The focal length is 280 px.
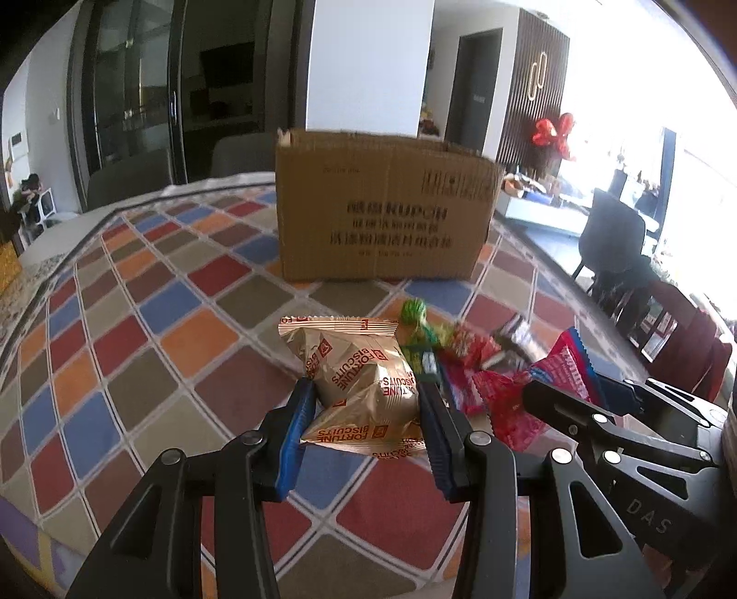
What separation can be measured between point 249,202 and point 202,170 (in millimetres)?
3148

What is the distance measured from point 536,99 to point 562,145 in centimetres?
50.7

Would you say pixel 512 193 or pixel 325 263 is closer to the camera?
pixel 325 263

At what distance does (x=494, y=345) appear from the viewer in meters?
0.23

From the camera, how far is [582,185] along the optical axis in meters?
2.32

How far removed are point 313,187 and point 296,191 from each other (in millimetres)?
16

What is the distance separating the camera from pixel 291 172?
22.4 cm

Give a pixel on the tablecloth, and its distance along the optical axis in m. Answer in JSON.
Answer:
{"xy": [152, 332], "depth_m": 0.236}

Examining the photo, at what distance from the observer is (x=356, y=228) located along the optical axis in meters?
0.27

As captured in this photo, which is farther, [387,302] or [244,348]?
[387,302]

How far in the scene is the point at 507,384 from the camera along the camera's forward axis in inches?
5.67

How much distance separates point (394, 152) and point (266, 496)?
0.26 metres

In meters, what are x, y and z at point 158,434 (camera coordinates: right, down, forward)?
(-0.162, 0.095, 0.163)

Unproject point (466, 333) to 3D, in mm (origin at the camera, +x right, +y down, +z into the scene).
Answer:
(92, 18, 245)

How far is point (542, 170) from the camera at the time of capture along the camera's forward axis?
2.14m

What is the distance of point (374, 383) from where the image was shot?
0.10 metres

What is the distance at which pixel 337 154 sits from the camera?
0.22 metres

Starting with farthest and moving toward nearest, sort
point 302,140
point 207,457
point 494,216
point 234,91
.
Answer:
point 234,91 > point 494,216 > point 302,140 > point 207,457
